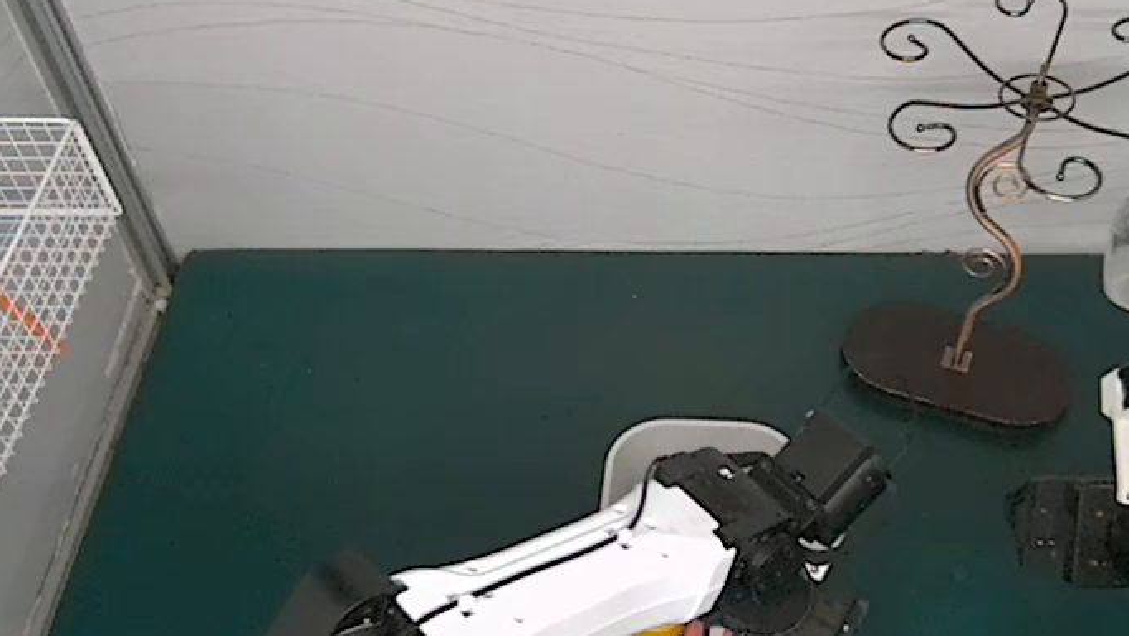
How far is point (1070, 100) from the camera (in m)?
0.91
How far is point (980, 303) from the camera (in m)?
1.06
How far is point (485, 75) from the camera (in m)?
1.10
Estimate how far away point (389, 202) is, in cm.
121.8
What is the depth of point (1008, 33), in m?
0.95
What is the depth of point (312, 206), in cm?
120.0
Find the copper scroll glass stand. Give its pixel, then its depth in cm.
(914, 356), 113.6 cm
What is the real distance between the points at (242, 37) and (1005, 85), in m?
0.65
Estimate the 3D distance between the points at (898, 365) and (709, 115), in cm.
29.3
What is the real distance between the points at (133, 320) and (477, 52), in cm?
46.6
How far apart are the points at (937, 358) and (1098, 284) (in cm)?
18.6
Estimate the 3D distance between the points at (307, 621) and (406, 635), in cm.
4.1
